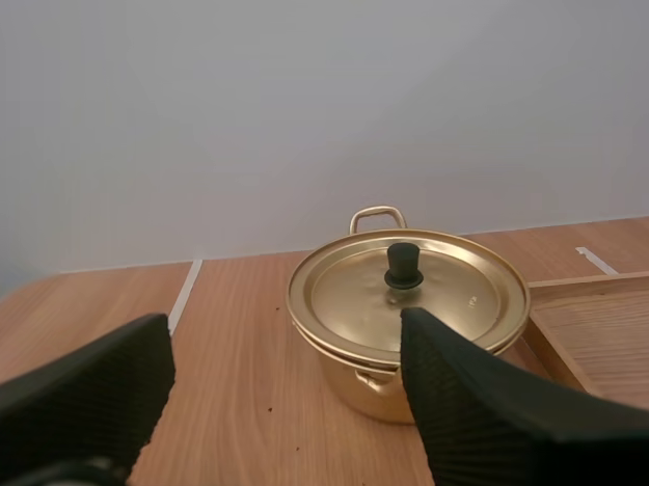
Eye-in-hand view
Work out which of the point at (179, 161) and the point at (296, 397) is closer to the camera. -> The point at (296, 397).
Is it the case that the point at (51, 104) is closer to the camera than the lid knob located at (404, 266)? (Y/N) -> N.
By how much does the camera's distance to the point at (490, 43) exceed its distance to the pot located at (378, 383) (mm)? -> 167 millimetres.
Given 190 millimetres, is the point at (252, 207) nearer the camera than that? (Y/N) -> N.
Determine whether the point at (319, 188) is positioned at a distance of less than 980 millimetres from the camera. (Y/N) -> Y.
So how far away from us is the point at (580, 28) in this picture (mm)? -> 401 millimetres.
